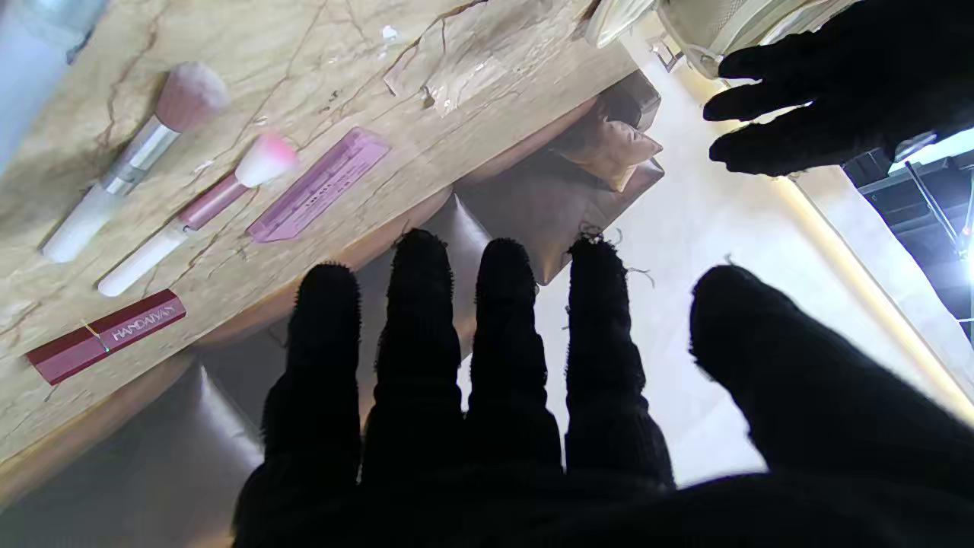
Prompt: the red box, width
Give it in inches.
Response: It measures about 1.0 in.

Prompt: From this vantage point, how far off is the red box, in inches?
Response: The depth is 10.9 in.

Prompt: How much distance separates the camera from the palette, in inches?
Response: Maybe 11.7 in.

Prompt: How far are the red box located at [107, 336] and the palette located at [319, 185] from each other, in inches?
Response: Around 6.8 in.

